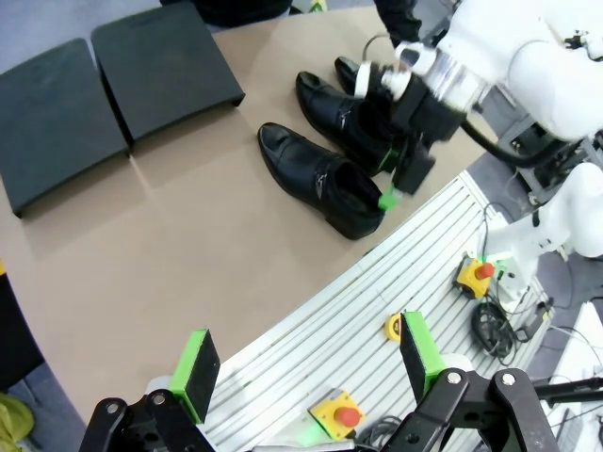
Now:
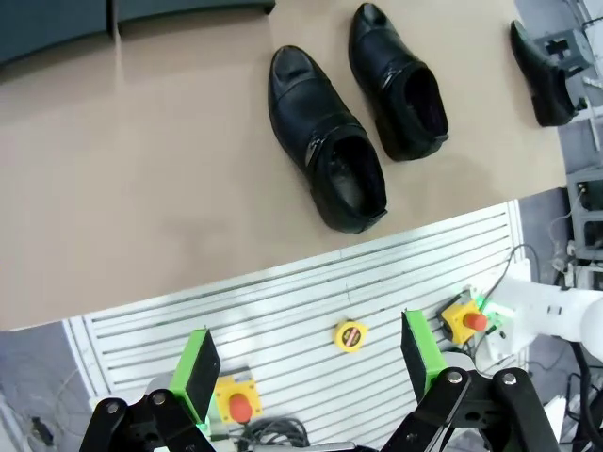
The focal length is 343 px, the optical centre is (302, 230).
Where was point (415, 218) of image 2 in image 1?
[407, 212]
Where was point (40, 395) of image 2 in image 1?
out of view
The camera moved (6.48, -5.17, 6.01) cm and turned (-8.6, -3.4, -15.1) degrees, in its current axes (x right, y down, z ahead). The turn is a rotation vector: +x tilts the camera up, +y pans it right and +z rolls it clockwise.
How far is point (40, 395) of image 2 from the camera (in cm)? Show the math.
Same point in image 1: out of view, so can't triangulate
Depth ≈ 95.1 cm
